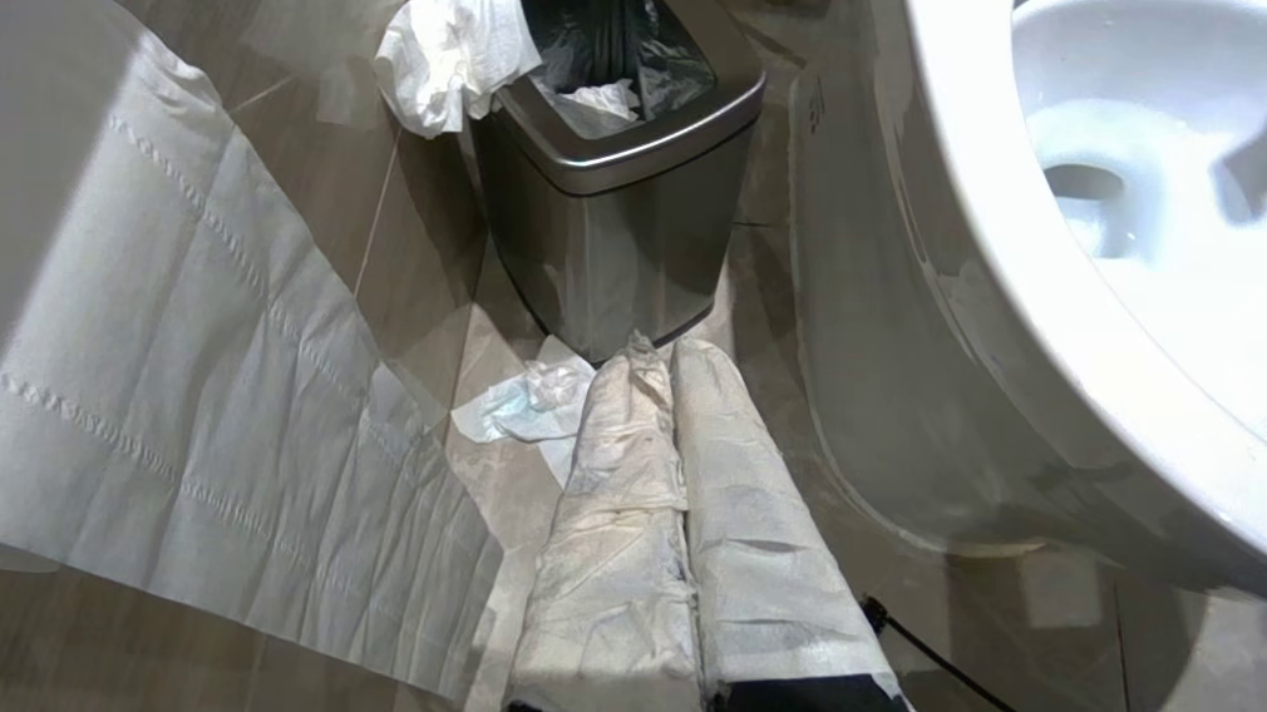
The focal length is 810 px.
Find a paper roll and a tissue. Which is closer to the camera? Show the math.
Paper roll: pixel (92, 391), depth ≈ 15.2 cm
Tissue: pixel (454, 47), depth ≈ 57.3 cm
Compare the depths: 15.2 < 57.3
Closer to the camera: paper roll
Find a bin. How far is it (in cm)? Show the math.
Location: (611, 191)
Edge pixels: (477, 167), (753, 124)
Apparent size = √((753 − 477)² + (167 − 124)²) = 279 px
Actual size ≈ 21.6 cm
Depth = focal length × actual size / apparent size = 810 × 21.6 / 279 = 62.7 cm
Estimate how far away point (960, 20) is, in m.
0.420
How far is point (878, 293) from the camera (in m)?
0.615
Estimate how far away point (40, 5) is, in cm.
14.9
